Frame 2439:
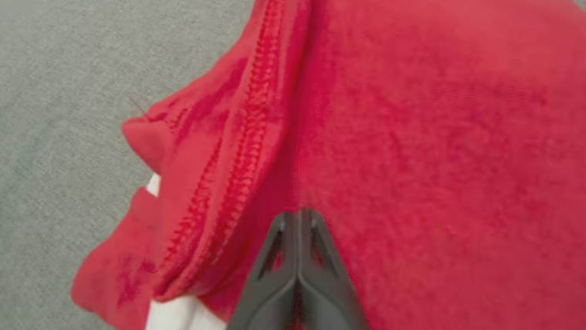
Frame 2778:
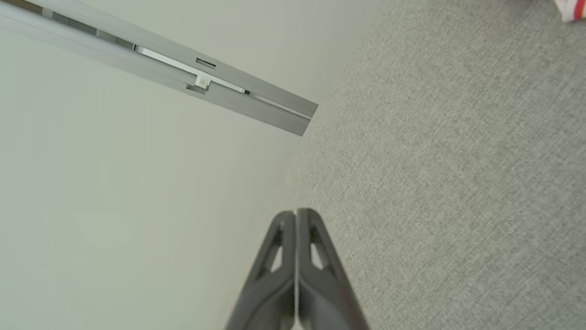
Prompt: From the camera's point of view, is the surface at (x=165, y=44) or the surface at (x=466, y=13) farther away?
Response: the surface at (x=165, y=44)

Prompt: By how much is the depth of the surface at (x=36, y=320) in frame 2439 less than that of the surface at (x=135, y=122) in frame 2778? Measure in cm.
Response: 59.1cm

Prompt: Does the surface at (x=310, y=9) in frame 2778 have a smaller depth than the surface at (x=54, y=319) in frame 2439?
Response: nope

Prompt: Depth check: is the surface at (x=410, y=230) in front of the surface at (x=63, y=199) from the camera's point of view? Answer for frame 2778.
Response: yep

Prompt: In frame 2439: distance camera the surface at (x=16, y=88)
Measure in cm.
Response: 22.3cm

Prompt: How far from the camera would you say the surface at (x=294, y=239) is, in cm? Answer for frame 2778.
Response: 9.0cm

